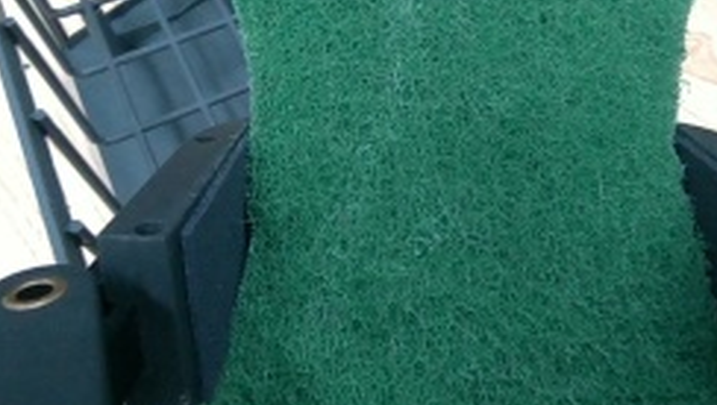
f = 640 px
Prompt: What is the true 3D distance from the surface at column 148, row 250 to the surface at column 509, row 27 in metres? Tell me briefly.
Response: 0.051 meters or so.

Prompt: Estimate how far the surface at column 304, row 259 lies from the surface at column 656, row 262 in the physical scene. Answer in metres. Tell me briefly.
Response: ~0.043 meters

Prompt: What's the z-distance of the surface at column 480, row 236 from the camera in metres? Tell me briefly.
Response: Close to 0.077 meters.

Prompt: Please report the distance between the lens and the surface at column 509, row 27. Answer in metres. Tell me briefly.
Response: Around 0.081 meters.

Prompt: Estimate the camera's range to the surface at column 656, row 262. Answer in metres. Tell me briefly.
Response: The depth is 0.077 meters.

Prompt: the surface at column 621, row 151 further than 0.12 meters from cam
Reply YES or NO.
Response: NO.

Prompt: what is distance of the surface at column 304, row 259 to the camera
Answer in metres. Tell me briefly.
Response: That's 0.080 meters.

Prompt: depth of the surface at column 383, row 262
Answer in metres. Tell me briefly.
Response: 0.077 meters, roughly.

